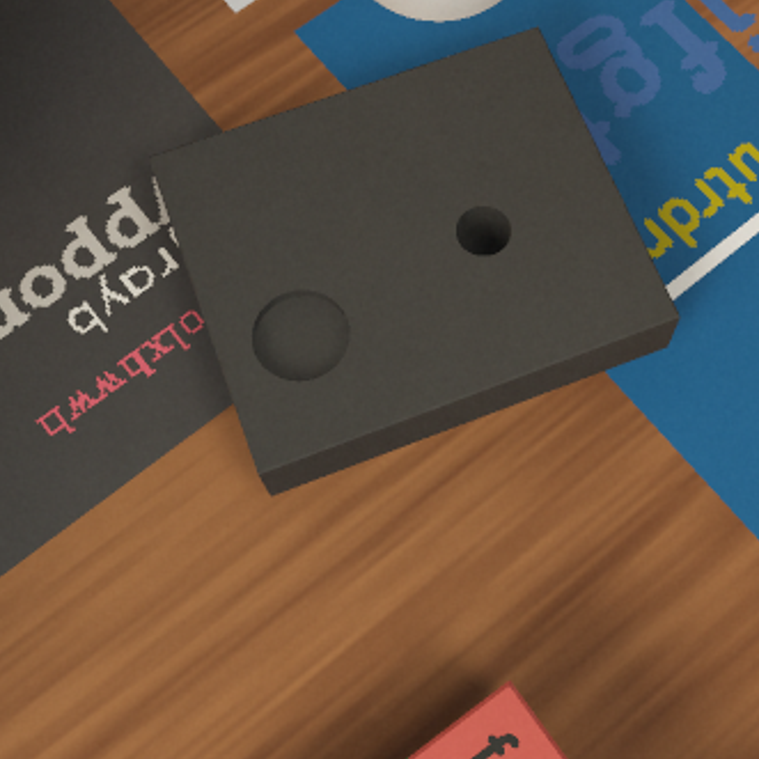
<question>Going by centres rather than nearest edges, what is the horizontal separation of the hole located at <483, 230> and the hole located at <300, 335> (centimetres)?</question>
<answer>4.3</answer>
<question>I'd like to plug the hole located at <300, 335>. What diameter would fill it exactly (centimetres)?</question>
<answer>1.9</answer>
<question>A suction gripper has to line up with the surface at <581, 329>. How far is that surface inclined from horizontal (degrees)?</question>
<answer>0</answer>
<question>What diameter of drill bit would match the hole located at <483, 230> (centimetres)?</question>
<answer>1.1</answer>
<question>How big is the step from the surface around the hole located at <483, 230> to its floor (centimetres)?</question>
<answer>1.4</answer>
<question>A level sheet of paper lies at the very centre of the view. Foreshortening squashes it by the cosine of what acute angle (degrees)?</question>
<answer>20</answer>
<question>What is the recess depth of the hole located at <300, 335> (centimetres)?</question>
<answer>0.3</answer>
